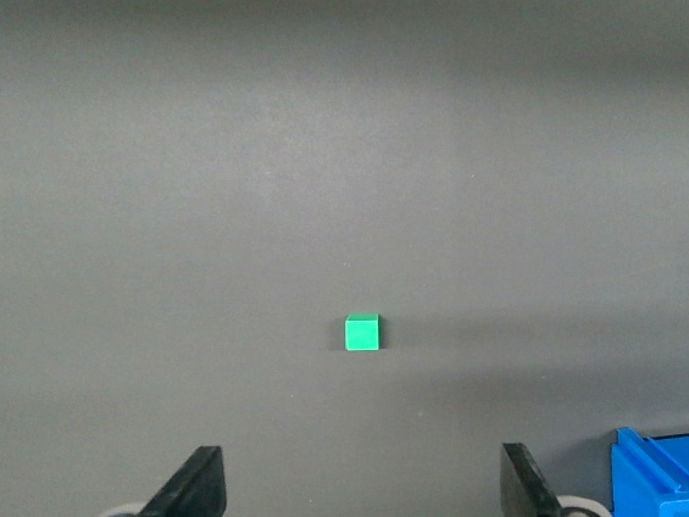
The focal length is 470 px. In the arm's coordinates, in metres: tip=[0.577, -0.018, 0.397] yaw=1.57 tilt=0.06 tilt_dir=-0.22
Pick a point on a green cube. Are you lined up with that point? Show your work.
Green cube: at (361, 326)
Going straight down, the gripper lands at: (389, 301)
Error right in the image ≈ -0.032 m
Error up in the image ≈ -0.023 m
Image right, in the arm's axes = (cos(yaw), sin(yaw)) = (cos(1.57), sin(1.57)) = (0.001, 1.000)
Image up, in the arm's axes = (-sin(yaw), cos(yaw)) = (-1.000, 0.001)
Move = error right * image right + error up * image up = -0.032 * (0.001, 1.000) + (-0.023) * (-1.000, 0.001) = (0.023, -0.032) m
Target = tip + move = (0.577, -0.018) + (0.023, -0.032) = (0.600, -0.050) m
Length of the move = sqrt(0.023^2 + (-0.032)^2) = 0.039 m
Lined up (within 0.02 m)? 0.039 >= 0.02, so no
